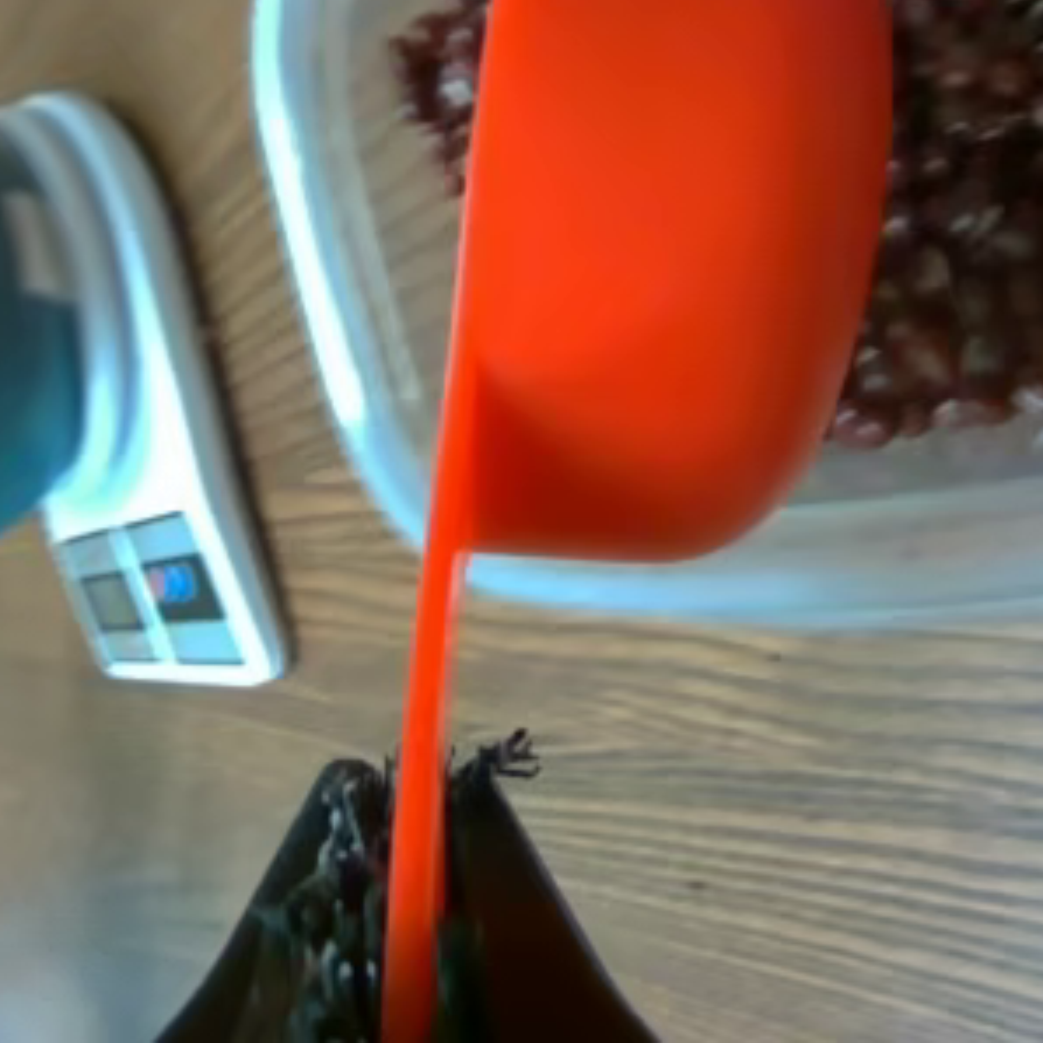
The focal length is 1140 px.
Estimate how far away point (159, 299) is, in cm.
36.4
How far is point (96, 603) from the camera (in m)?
0.468
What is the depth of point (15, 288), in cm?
34.1
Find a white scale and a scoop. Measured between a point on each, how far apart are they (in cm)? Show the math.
White scale: pixel (145, 512), depth ≈ 39.7 cm
Scoop: pixel (680, 103), depth ≈ 8.9 cm
Difference across the image ≈ 13.5 cm
Depth difference = 39.7 - 8.9 = 30.8 cm
Total distance = √(difference across the image² + depth difference²) = √(13.5² + 30.8²) = 33.6 cm
